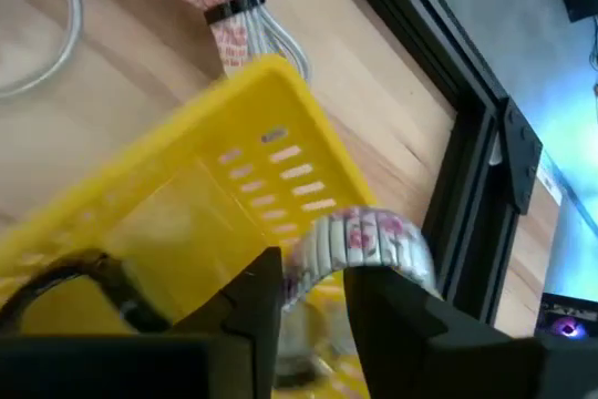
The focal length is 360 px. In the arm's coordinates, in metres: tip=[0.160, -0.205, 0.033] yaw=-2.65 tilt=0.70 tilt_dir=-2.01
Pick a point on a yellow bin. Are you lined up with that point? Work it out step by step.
Yellow bin: pixel (216, 190)
Spot straight below the gripper: (236, 248)
Error right in the image ≈ -0.010 m
Error up in the image ≈ 0.024 m
Image right, in the arm's axes = (cos(yaw), sin(yaw)) = (cos(-2.65), sin(-2.65)) = (-0.882, -0.472)
Image up, in the arm's axes = (-sin(yaw), cos(yaw)) = (0.472, -0.882)
Move = error right * image right + error up * image up = -0.010 * (-0.882, -0.472) + 0.024 * (0.472, -0.882) = (0.020, -0.016) m
Goal = tip + move = (0.160, -0.205) + (0.020, -0.016) = (0.180, -0.221) m
Length of the move = sqrt(0.020^2 + (-0.016)^2) = 0.026 m
Lined up (within 0.02 m)? 0.026 >= 0.02, so no
